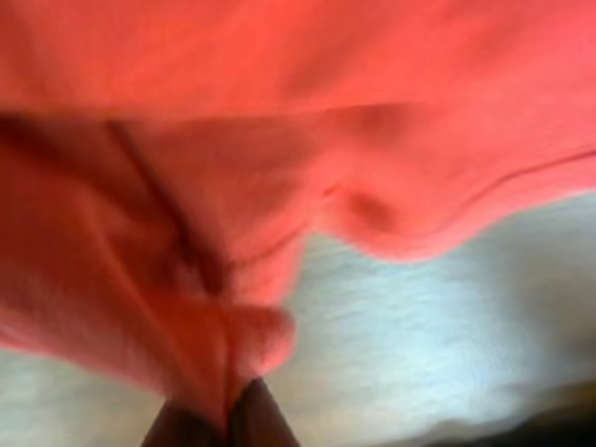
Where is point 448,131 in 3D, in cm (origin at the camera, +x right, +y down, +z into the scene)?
(3.6, -2.3, 13.2)

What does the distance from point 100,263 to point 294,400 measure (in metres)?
0.111

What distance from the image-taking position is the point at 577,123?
14.2 centimetres

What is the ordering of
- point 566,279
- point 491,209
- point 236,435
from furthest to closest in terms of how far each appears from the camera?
point 566,279 → point 491,209 → point 236,435

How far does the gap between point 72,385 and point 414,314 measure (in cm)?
11.7

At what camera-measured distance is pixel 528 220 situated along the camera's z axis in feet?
0.541

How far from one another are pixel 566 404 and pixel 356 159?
18.9 centimetres

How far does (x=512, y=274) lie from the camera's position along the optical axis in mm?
180

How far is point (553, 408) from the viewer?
25.3 centimetres

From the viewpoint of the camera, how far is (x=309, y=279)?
0.157m

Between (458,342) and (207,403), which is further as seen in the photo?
(458,342)

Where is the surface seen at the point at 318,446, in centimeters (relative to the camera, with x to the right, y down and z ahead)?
(0.8, 9.5, 22.8)

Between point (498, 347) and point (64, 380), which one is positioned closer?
point (64, 380)

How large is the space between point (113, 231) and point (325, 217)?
55mm

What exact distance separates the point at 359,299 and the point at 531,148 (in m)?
0.066

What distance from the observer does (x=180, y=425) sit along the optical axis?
68mm

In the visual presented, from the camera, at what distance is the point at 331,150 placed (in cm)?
12.4

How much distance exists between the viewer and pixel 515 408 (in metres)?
0.245

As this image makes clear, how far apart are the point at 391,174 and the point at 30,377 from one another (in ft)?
0.419

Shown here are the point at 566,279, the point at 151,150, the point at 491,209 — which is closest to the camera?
the point at 151,150

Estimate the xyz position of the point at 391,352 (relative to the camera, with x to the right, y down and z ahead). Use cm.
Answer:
(3.2, 4.6, 19.4)

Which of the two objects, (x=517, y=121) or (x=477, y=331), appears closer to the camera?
(x=517, y=121)

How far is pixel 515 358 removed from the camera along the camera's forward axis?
0.217m
